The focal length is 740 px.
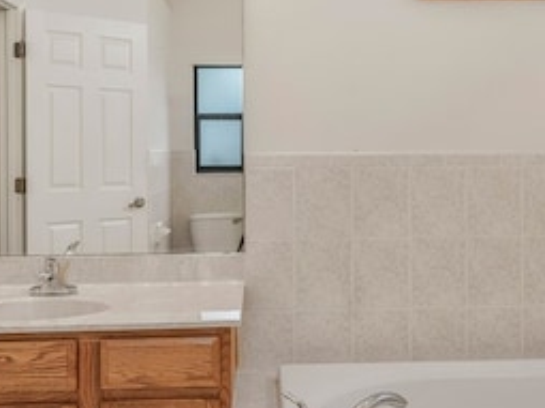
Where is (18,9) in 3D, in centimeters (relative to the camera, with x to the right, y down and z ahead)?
(-83, -64, 242)

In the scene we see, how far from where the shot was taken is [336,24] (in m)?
2.39

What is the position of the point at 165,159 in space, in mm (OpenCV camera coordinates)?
(-344, -151, 2433)

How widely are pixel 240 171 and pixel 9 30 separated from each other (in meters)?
0.88

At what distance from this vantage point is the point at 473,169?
242cm

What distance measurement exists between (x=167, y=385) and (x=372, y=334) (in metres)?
0.77

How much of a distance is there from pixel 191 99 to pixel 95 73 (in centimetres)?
33

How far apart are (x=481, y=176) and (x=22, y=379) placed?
150 cm

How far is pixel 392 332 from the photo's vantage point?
2470 mm

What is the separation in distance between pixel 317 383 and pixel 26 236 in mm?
1050

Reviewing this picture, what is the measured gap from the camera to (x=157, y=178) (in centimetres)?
244

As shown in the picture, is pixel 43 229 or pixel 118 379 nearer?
pixel 118 379

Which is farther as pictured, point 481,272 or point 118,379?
point 481,272

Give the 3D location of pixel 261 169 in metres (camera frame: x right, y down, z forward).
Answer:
(-0.03, -0.12, 2.43)

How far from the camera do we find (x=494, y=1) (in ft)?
7.80

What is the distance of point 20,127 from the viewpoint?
2462mm

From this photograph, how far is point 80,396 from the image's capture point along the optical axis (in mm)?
1996

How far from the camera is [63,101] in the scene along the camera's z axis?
245cm

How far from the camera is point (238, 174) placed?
2.43 m

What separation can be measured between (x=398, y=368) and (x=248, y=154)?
2.69ft

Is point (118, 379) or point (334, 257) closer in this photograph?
point (118, 379)
